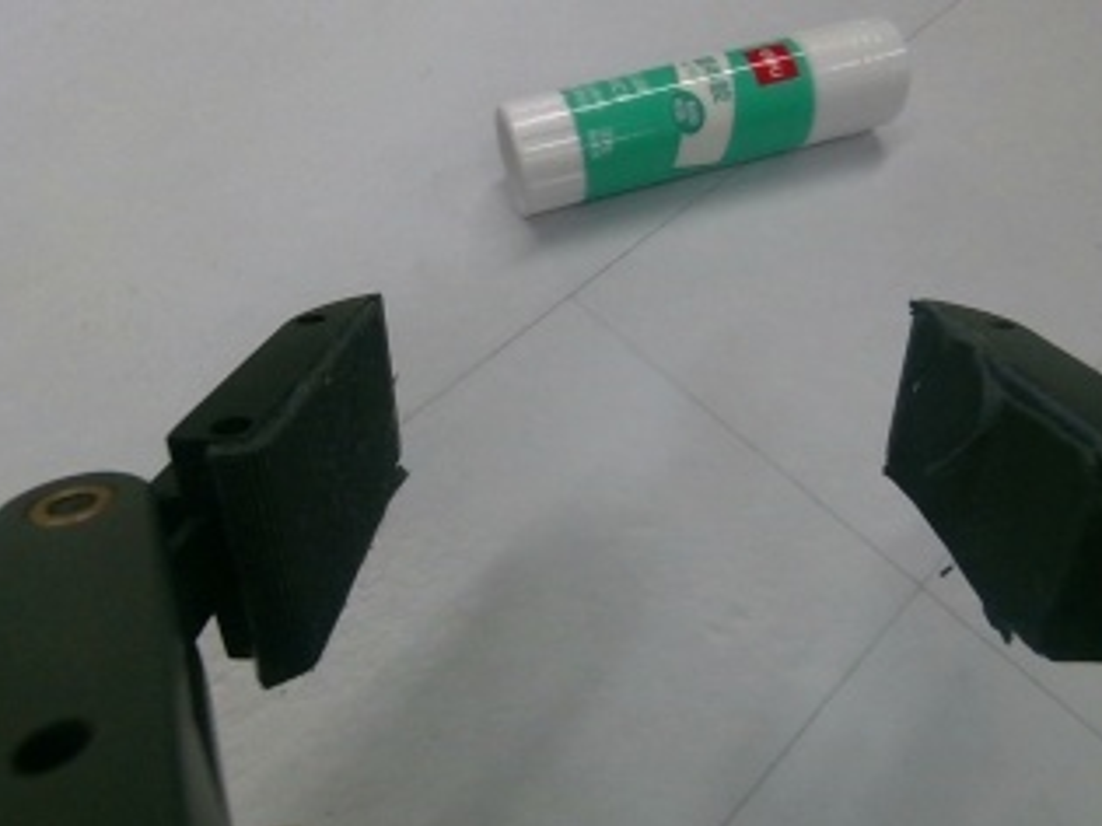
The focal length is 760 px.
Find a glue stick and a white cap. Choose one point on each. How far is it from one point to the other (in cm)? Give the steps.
Glue stick: at (603, 138), depth ≈ 16.6 cm
White cap: at (855, 50), depth ≈ 17.4 cm
Difference across the image ≈ 6.3 cm
Depth difference = 17.4 - 16.6 = 0.8 cm
Total distance = √(difference across the image² + depth difference²) = √(6.3² + 0.8²) = 6.4 cm
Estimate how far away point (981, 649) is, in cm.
13.2
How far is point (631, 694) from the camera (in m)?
0.128
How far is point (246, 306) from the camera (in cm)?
16.7
